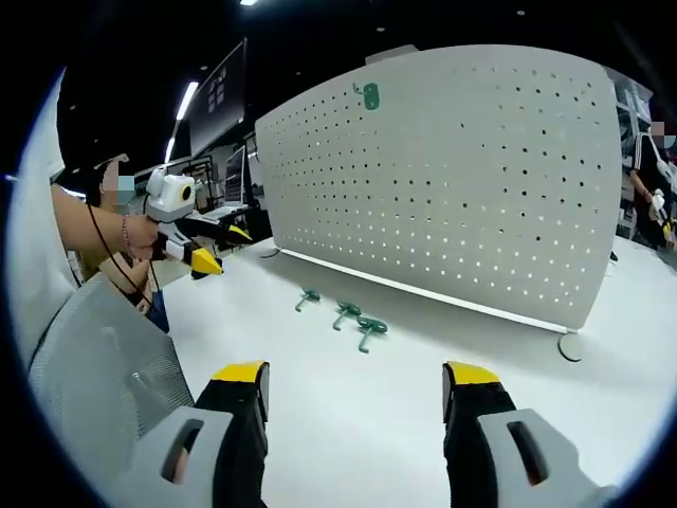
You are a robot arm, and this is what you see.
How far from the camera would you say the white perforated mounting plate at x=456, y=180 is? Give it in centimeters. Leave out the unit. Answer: 24.9
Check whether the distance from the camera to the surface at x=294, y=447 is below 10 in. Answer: Yes.
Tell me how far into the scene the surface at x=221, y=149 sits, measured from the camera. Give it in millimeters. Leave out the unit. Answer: 4110
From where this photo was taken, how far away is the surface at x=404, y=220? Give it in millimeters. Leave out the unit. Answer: 324
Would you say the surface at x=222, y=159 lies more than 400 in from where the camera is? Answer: No.
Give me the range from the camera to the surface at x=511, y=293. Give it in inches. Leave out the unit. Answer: 9.8
